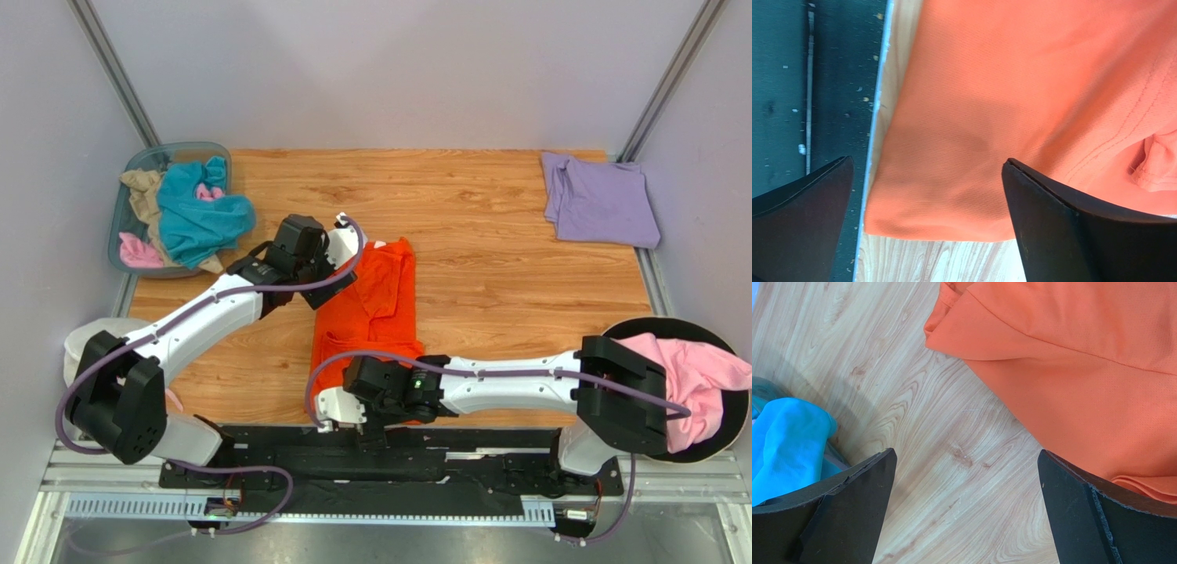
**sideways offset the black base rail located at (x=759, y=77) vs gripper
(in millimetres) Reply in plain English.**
Should be 83 mm left.

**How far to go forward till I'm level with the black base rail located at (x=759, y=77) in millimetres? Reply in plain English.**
Approximately 23 mm.

